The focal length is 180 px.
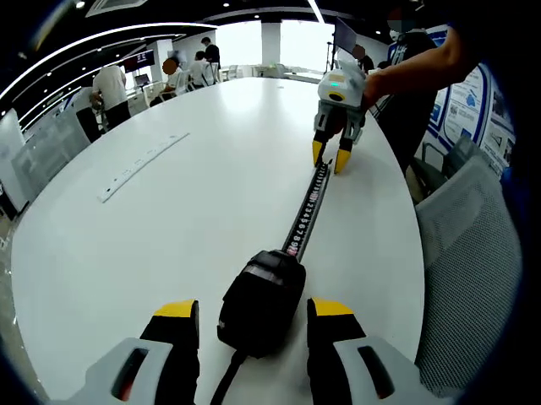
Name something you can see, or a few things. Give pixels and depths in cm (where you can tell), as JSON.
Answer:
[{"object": "blade", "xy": [308, 207], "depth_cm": 25.3}, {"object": "grey mesh chair", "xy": [473, 278]}, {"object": "case", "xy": [263, 299], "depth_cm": 10.4}]

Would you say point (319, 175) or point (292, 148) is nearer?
point (319, 175)

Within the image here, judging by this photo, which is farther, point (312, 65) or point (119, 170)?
point (312, 65)

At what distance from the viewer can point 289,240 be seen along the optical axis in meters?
0.217

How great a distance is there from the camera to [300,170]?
31.5 centimetres

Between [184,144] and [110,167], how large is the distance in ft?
0.752

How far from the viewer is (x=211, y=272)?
18.9cm

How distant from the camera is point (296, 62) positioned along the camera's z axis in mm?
3454

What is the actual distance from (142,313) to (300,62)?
17.850 ft

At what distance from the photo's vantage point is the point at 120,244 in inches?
8.07

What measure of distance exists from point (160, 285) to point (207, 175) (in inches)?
7.86

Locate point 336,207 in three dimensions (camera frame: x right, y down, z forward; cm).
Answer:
(11.8, -0.9, 25.6)

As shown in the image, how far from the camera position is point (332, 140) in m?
0.419

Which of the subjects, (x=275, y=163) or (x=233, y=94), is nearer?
(x=275, y=163)

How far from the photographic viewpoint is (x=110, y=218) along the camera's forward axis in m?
0.235

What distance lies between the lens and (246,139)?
39.7 centimetres

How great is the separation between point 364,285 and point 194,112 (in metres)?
0.729

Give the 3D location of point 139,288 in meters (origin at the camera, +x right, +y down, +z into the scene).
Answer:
(-0.144, 0.090, 0.168)
